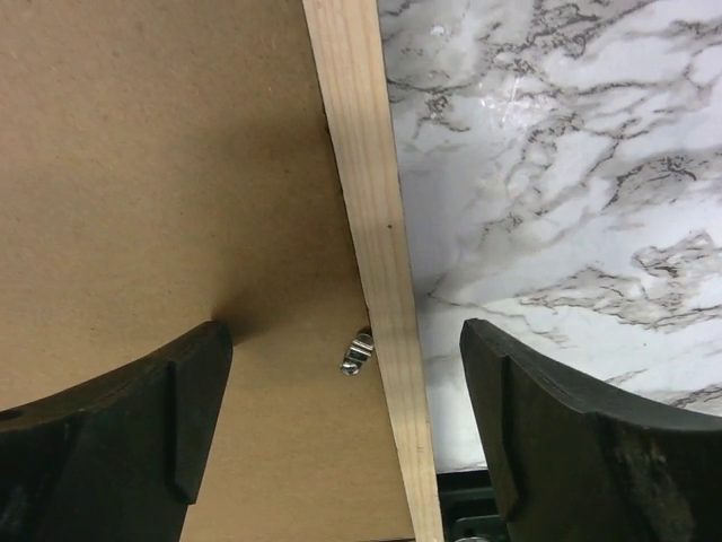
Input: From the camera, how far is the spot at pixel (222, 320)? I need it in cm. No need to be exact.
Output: That's 15 centimeters.
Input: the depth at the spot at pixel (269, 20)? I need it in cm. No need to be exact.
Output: It's about 10 centimeters away.
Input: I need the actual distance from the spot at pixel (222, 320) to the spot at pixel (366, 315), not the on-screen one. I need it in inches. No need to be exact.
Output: Estimated: 2 inches.
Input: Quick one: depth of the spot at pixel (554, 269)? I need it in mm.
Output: Around 153 millimeters.
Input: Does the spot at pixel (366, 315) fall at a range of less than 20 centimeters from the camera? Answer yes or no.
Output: yes
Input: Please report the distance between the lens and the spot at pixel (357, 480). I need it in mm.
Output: The camera is 211 millimeters from the spot at pixel (357, 480).
